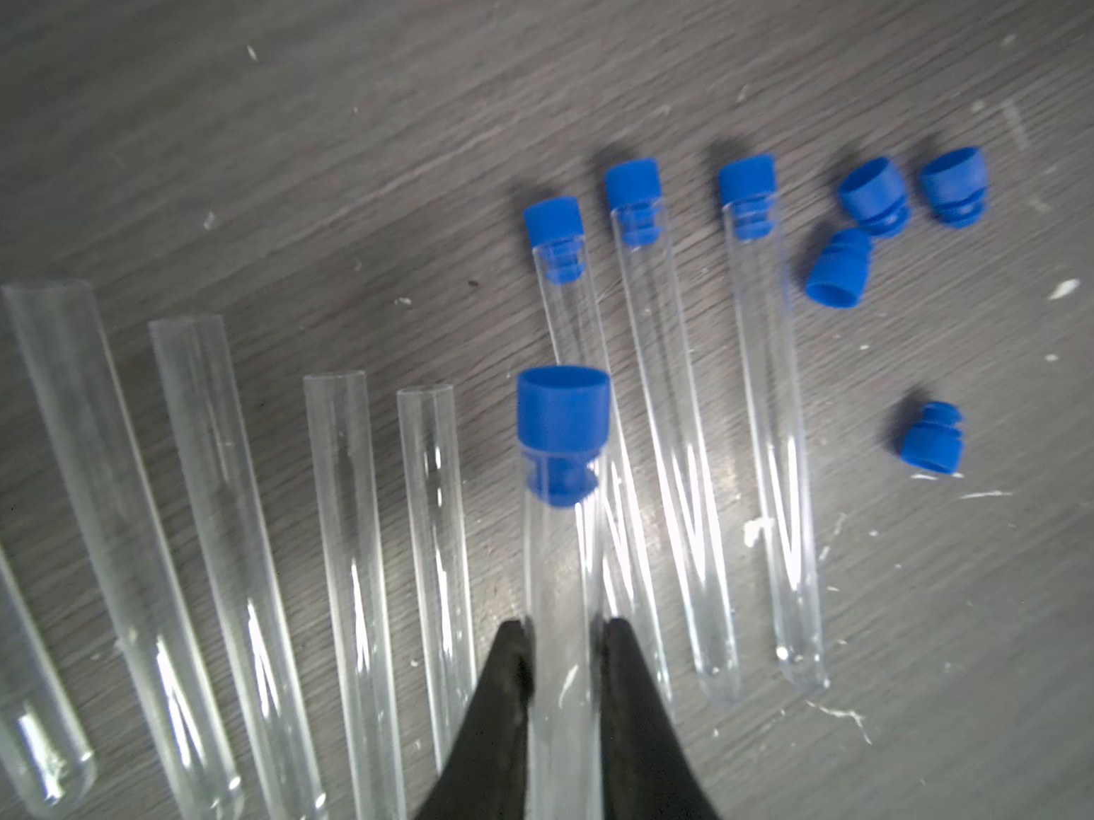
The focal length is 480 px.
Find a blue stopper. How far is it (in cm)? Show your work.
Location: (875, 185)
Edge pixels: (857, 168), (900, 232)
Size in the image = √((900 − 857)² + (232 − 168)²) = 77 px
True size ≈ 2.2 cm
Distance = focal length × true size ÷ size in the image = 480 × 2.2 ÷ 77 = 13.7 cm
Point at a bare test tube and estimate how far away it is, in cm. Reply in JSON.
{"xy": [191, 352], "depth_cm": 12.8}
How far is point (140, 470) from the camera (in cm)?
13.0
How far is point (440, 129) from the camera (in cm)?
13.2
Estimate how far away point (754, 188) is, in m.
0.134
